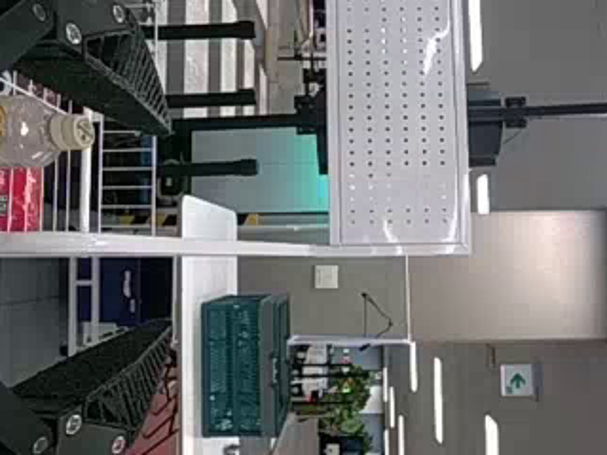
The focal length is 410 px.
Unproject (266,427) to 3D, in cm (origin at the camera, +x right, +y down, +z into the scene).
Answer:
(-11.4, 62.8, 129.9)

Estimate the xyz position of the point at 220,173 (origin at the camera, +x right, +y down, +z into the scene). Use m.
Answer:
(-0.362, -0.240, 1.852)

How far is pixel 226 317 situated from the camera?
1350mm

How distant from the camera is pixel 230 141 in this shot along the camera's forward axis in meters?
2.377

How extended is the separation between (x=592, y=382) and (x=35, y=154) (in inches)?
110.59

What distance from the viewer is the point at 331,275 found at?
2204 millimetres

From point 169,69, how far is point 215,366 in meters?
2.749

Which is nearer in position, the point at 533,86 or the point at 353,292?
the point at 353,292

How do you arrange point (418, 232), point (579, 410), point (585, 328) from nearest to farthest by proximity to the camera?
point (418, 232), point (585, 328), point (579, 410)

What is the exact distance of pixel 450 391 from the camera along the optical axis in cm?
470.0

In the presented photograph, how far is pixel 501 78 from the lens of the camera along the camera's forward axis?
141.77 inches

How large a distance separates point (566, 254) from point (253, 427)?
71.11 inches

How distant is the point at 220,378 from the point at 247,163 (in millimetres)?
903

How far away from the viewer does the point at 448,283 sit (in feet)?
7.054

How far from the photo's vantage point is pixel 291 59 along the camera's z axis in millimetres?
7344

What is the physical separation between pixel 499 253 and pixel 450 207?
1808mm

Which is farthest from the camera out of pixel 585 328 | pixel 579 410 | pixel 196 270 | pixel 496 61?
pixel 496 61

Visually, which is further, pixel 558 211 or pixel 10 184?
pixel 558 211

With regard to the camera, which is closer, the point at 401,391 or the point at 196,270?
the point at 196,270

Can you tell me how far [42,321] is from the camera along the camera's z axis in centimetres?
177.6

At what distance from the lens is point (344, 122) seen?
22.26 inches

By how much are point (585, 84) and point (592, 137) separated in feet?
1.320

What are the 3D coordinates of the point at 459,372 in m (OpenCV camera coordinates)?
(1.740, 1.612, 4.459)
